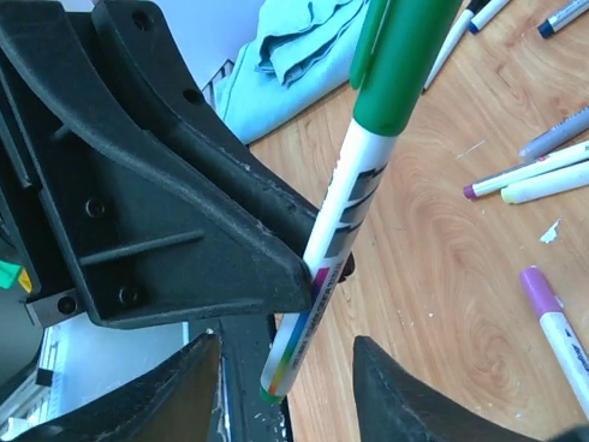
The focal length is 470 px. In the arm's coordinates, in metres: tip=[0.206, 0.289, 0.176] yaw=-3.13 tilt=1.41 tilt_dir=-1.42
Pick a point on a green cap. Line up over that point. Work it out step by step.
Green cap: pixel (402, 36)
Going straight down, the gripper lands at: (283, 346)
Offset right in the image ~ 0.079 m
Offset up in the image ~ 0.017 m
Image right, in the arm's axes = (cos(yaw), sin(yaw)) = (cos(-3.13), sin(-3.13)) = (-1.000, -0.012)
Image up, in the arm's axes = (-sin(yaw), cos(yaw)) = (0.012, -1.000)
Move = offset right * image right + offset up * image up = 0.079 * (-1.000, -0.012) + 0.017 * (0.012, -1.000) = (-0.079, -0.018) m
New position = tip + move = (0.206, 0.289) + (-0.079, -0.018) = (0.127, 0.271) m
Distance to move = sqrt((-0.079)**2 + (-0.018)**2) = 0.081 m
Lined up already (within 0.02 m)? 0.081 >= 0.02, so no
